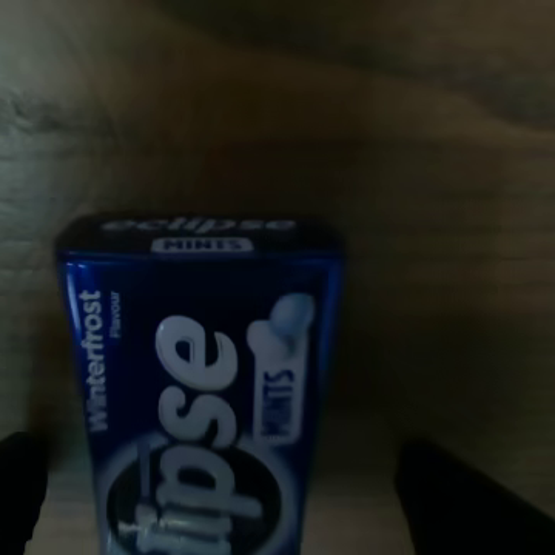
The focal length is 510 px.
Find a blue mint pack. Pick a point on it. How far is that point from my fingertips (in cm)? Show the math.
Where the fingertips would meet: at (228, 437), depth ~ 9.9 cm
Blue mint pack: at (204, 293), depth ~ 6.7 cm
Forward = object depth - fingertip depth = 6.7 - 9.9 = -3.2 cm
Right of the fingertips ~ -0.3 cm
Down from the fingertips ~ -2.9 cm
Distance = sqrt(forward**2 + right**2 + down**2) = sqrt((-3.2)**2 + (-0.3)**2 + (-2.9)**2) = 4.3 cm
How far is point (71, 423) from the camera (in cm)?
9.9
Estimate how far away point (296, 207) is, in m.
0.087
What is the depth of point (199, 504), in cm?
7.7
